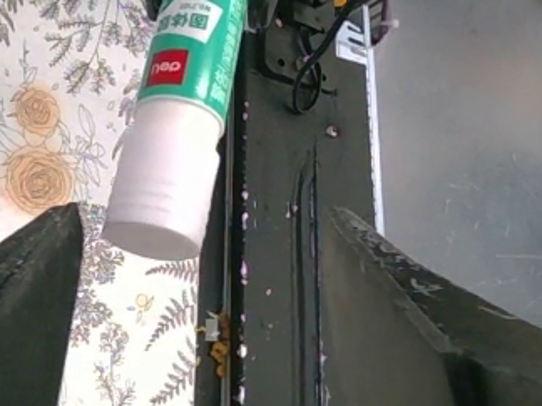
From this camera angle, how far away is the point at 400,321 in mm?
91

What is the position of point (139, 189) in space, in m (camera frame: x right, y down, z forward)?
(-0.025, -0.003, 0.135)

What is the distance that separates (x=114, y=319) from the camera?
1.334 ft

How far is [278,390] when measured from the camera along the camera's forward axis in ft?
1.528

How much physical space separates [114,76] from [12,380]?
0.363m

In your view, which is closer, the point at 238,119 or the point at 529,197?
the point at 238,119

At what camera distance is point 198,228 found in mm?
139

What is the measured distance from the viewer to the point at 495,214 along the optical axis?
0.650 metres

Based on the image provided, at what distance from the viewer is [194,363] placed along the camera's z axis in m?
0.437

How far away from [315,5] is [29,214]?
0.280 m

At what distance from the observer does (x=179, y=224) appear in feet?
0.440

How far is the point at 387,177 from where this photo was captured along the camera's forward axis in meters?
0.572

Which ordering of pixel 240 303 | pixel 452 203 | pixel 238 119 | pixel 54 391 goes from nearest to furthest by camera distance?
pixel 54 391 → pixel 240 303 → pixel 238 119 → pixel 452 203

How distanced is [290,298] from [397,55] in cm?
24.8

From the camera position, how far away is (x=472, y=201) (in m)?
0.634

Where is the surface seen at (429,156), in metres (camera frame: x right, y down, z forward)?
(0.130, -0.040, 0.611)

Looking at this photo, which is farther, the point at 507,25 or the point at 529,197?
the point at 507,25

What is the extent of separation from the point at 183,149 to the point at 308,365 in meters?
0.367

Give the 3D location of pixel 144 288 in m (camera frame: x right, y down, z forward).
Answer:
(-0.075, 0.049, 0.423)

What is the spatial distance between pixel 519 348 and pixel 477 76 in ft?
2.107

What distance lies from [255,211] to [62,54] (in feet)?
0.532

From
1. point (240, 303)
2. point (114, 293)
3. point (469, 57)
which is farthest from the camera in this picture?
point (469, 57)

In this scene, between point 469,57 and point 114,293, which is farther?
point 469,57
